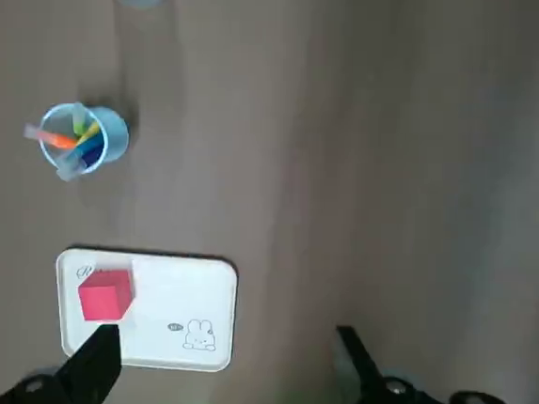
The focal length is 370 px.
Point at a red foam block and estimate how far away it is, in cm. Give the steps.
Position in the image: (105, 296)
Endpoints: (78, 295), (132, 295)
Span in the image = 132 - 78 = 54 px
True span ≈ 8.4 cm
Distance = focal length × true span / span in the image = 370 × 8.4 / 54 = 57.6 cm
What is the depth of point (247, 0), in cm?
51.8
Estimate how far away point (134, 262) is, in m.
0.62
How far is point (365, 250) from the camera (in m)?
0.61
